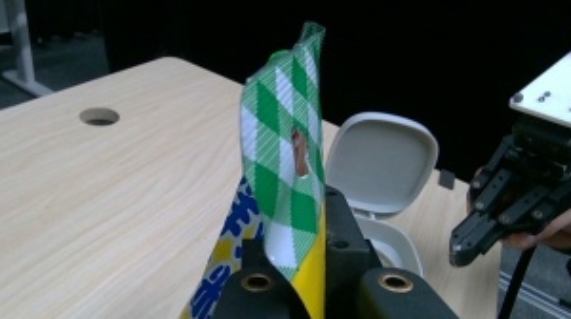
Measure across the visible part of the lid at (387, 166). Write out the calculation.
True size ≈ 7.7 cm
Endpoints: (333, 139), (424, 184)
Size in the image = √((424 − 333)² + (184 − 139)²) = 102 px
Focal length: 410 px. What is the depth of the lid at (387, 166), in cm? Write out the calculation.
Distance from the camera = focal length × true size ÷ size in the image = 410 × 7.7 ÷ 102 = 31.0 cm
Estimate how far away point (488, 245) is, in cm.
31.6
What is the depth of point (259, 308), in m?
0.066
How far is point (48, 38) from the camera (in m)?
2.255
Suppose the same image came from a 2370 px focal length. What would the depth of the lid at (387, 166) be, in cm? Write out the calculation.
Distance from the camera = focal length × true size ÷ size in the image = 2370 × 7.7 ÷ 102 = 178.9 cm
